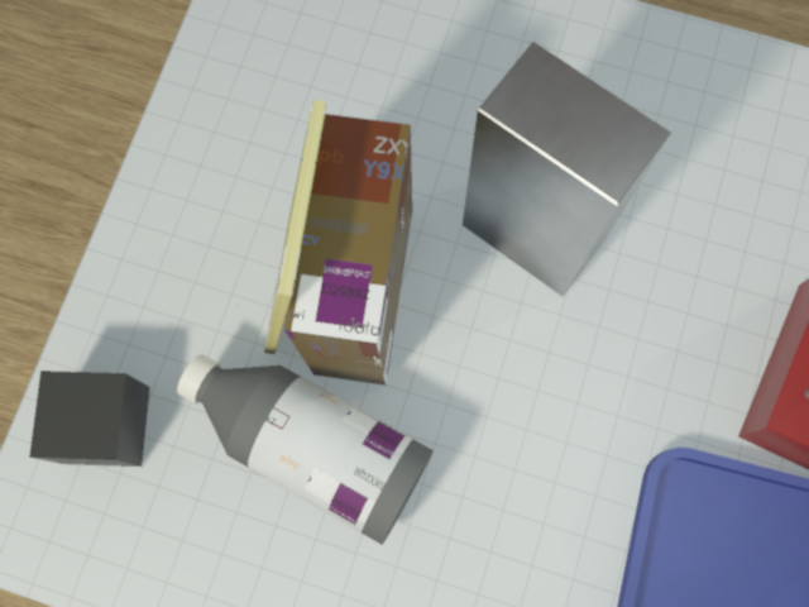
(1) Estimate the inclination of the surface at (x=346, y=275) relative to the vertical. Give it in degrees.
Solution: ~90 deg.
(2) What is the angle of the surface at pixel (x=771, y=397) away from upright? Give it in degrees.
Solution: ~1 deg.
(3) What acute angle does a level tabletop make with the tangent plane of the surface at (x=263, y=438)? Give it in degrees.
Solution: ~23 deg.
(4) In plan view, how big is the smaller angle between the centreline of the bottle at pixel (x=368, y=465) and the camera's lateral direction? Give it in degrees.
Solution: ~29 deg.
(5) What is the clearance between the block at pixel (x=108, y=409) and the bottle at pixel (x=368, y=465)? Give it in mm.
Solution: ~29 mm.
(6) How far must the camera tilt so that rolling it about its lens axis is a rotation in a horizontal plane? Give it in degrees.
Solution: ~14 deg.
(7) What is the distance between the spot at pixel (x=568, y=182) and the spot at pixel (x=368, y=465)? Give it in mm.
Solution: ~206 mm.
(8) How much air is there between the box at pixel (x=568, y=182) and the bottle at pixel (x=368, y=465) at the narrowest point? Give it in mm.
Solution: ~142 mm.
